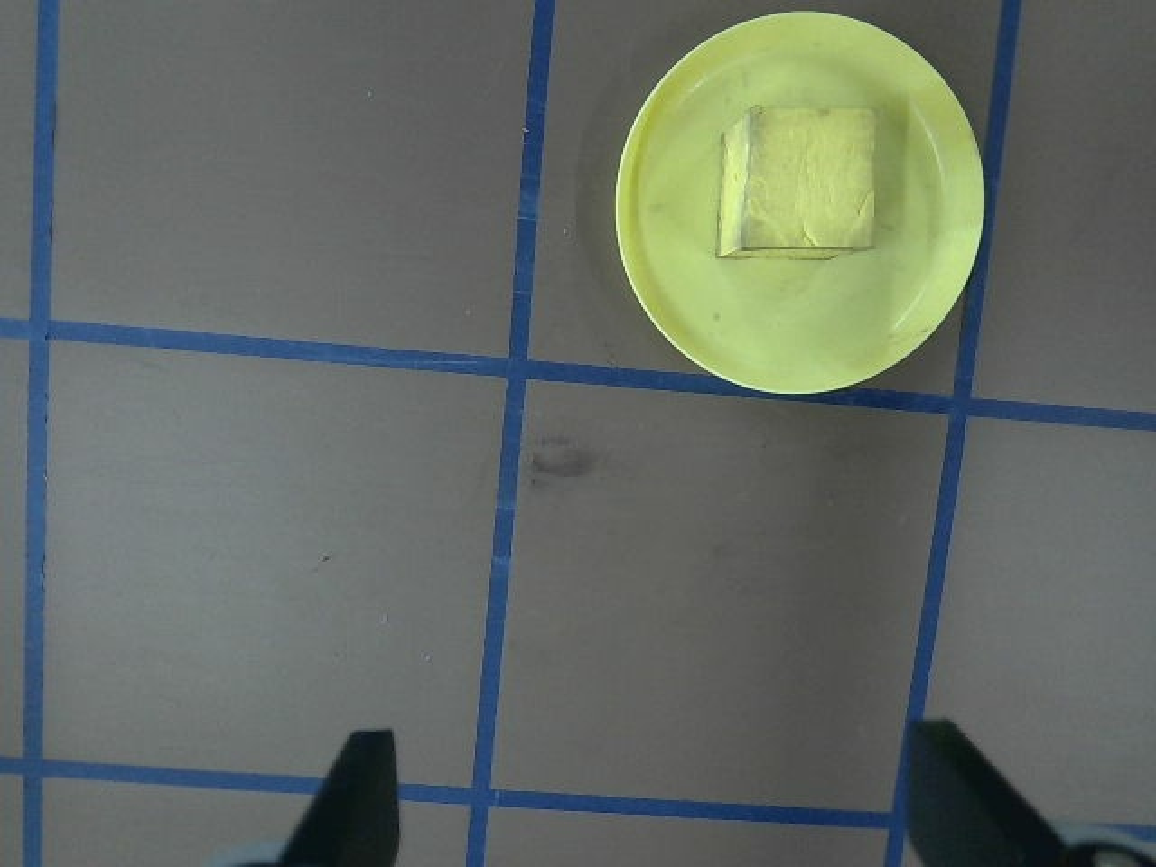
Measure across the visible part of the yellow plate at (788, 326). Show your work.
True size ≈ 18.2 cm
Opposite edges: (616, 203), (981, 203)
Size in the image = 981 − 616 = 365 px
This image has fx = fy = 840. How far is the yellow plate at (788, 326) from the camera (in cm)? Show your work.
Depth = focal length × true size / size in the image = 840 × 18.2 / 365 = 41.9 cm
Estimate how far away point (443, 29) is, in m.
0.411
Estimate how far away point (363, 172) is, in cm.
41.8
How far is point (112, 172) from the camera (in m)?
0.413
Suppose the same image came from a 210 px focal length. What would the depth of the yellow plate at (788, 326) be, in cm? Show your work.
Depth = focal length × true size / size in the image = 210 × 18.2 / 365 = 10.5 cm
